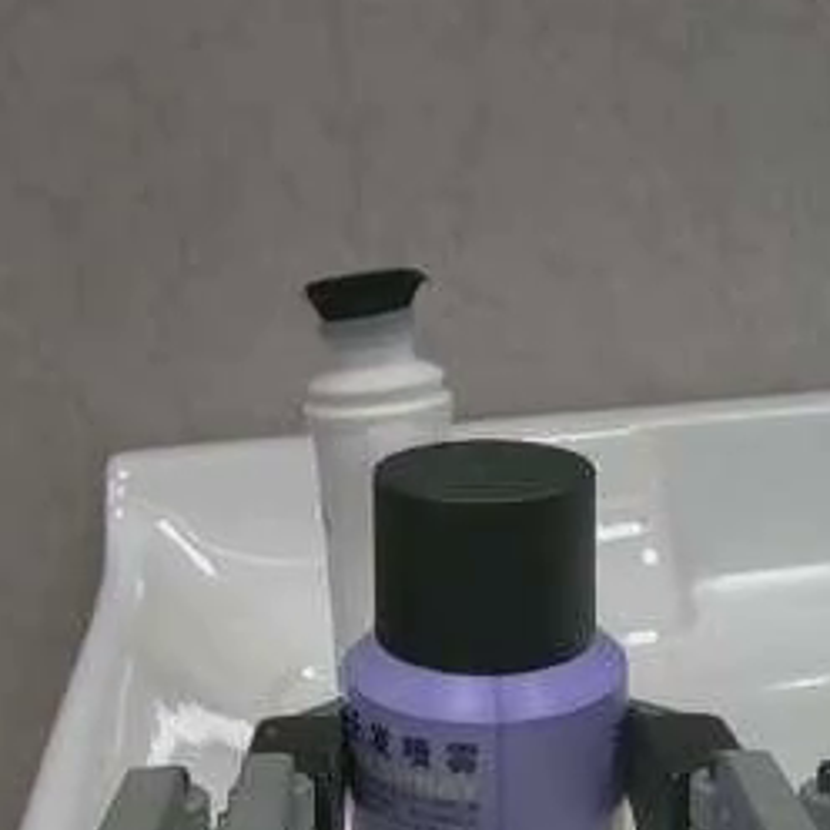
How wide is the black cap near column 486, row 523 from the gripper's point of view (mm)? Leave out the unit.
34
So which is further, the white bottle near column 383, row 399 or the black cap near column 486, row 523?
white bottle
